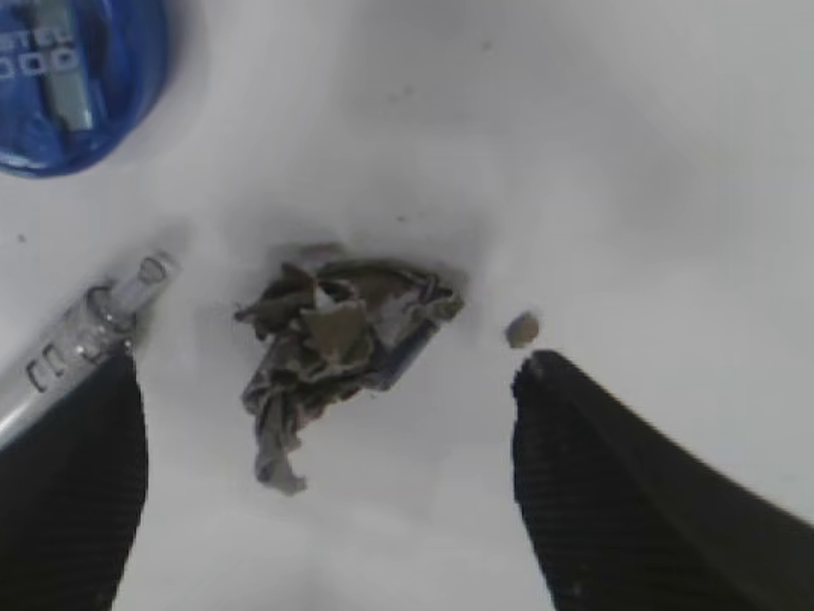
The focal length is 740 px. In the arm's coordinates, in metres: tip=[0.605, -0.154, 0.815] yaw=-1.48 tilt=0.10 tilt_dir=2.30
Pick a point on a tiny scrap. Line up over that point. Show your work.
Tiny scrap: pixel (345, 324)
Where the gripper would land: (325, 375)
Gap right in the image ~ 0.003 m
Gap up in the image ~ 0.008 m
Image right, in the arm's axes = (cos(yaw), sin(yaw)) = (cos(-1.48), sin(-1.48)) = (0.091, -0.996)
Image up, in the arm's axes = (-sin(yaw), cos(yaw)) = (0.996, 0.091)
Move = gap right * image right + gap up * image up = 0.003 * (0.091, -0.996) + 0.008 * (0.996, 0.091) = (0.008, -0.002) m
Goal = tip + move = (0.605, -0.154) + (0.008, -0.002) = (0.613, -0.156) m
Distance to move = sqrt(0.008**2 + (-0.002)**2) = 0.008 m
Already lined up (within 0.02 m)? 0.008 < 0.02, so yes
